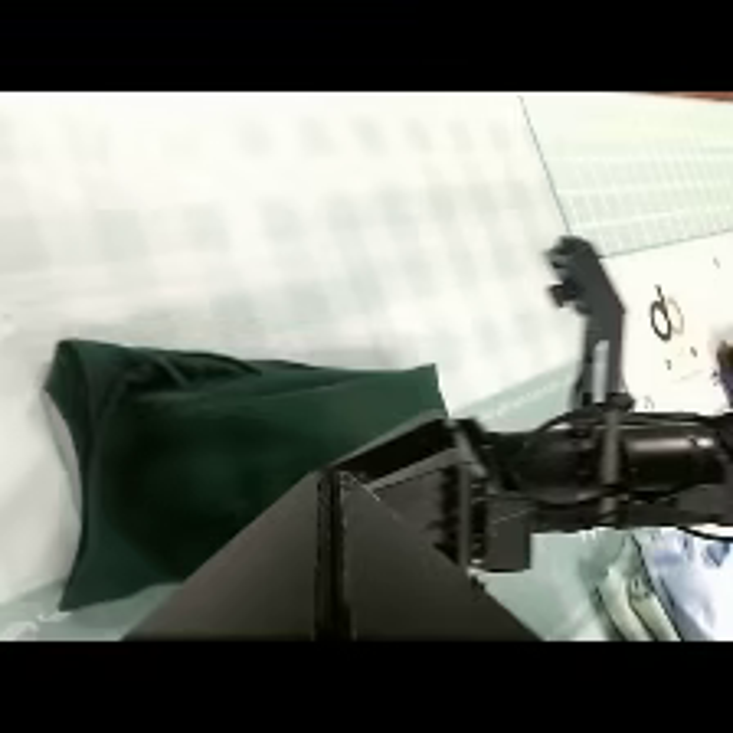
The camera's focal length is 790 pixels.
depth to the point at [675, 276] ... 114.6 cm
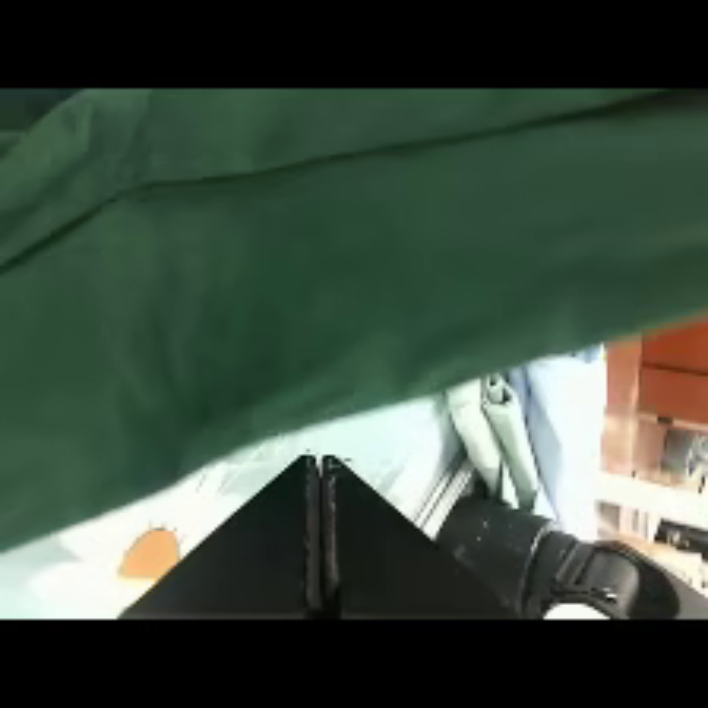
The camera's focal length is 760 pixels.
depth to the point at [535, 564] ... 51.5 cm
